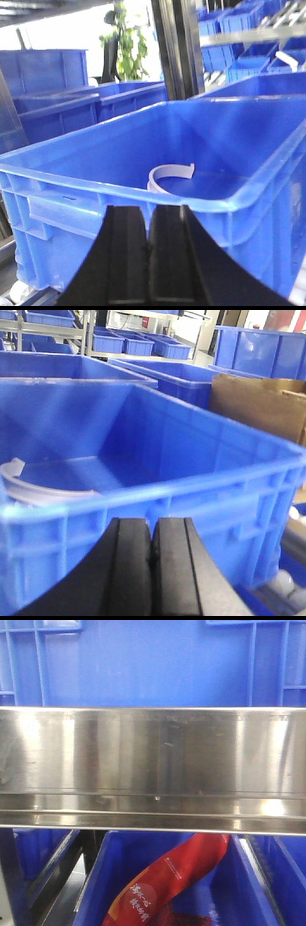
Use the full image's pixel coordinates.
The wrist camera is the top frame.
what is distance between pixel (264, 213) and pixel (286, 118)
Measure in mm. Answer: ~347mm
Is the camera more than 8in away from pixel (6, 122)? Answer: Yes
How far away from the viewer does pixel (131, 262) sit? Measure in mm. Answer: Roughly 86mm from the viewpoint.
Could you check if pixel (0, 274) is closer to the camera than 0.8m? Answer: Yes
